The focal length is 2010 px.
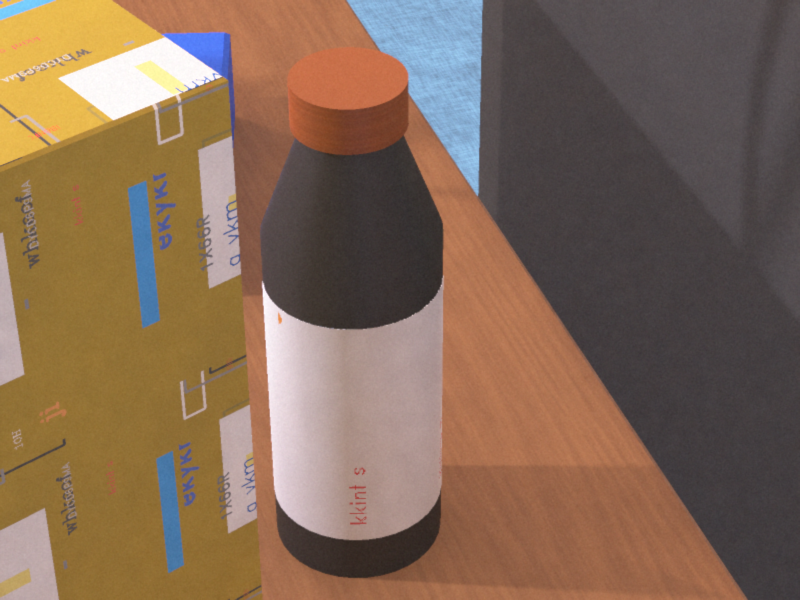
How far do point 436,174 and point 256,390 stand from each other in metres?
0.14

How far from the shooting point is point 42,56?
15.30 inches

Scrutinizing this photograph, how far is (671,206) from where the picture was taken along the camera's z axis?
90.1cm

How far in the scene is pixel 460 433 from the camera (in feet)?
2.02

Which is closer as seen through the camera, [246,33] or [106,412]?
[106,412]

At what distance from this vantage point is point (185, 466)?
0.43m

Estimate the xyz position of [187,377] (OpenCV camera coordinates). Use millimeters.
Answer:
(-44, 16, 415)

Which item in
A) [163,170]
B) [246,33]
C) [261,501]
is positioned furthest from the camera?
[246,33]

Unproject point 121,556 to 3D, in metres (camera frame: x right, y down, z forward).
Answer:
(-0.059, 0.055, 0.428)

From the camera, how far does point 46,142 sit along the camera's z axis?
1.194ft

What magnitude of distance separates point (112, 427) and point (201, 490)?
3.5 cm

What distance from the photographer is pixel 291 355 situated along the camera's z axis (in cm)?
52.6

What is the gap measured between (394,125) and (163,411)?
4.44 inches

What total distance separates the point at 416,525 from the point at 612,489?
0.07 meters

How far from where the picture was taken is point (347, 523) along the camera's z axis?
0.56 meters

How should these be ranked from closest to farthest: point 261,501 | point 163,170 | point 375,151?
point 163,170, point 375,151, point 261,501

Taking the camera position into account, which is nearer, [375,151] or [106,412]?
[106,412]

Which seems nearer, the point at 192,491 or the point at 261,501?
the point at 192,491

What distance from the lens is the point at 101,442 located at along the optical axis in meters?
0.41

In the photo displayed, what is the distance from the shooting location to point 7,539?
0.40 metres

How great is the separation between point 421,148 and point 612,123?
224 millimetres

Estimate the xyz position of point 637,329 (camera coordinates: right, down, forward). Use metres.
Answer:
(0.115, 0.014, 0.971)

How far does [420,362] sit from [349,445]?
0.03 meters
